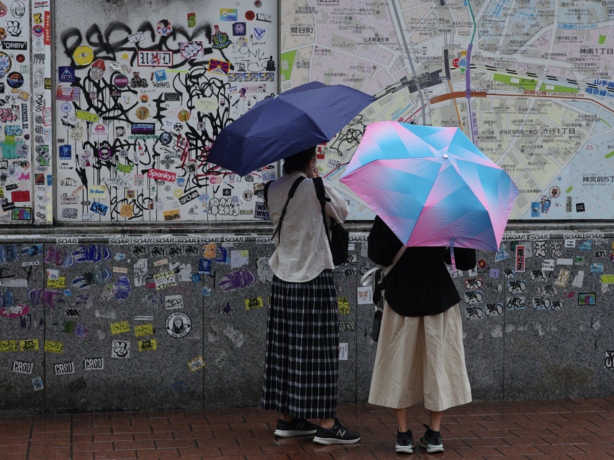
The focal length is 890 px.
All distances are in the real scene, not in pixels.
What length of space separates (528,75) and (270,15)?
2007mm

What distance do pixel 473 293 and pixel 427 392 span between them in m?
1.45

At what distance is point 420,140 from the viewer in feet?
16.3

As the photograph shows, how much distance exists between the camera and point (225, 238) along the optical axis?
6224mm

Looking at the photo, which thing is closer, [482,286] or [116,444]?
[116,444]

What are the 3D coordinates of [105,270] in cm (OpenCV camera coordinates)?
(-138, 28, 612)

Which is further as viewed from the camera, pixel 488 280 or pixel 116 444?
pixel 488 280

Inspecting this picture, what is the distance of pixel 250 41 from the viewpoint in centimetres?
638

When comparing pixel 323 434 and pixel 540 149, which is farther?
pixel 540 149

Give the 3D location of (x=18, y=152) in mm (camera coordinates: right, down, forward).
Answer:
(-1988, -538, 6136)

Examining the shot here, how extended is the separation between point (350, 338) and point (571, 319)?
169 cm

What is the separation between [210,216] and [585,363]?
3.04 meters

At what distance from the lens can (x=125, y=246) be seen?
6121mm

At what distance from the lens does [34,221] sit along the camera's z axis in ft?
20.3

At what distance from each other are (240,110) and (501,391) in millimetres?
2843

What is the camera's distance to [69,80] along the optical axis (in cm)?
623

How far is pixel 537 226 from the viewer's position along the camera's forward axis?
668 centimetres

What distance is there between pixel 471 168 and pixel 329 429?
1.92m

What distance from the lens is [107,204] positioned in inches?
249

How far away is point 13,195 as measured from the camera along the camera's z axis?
243 inches

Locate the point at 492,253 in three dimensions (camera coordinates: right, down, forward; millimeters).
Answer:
(1366, 177, 6516)
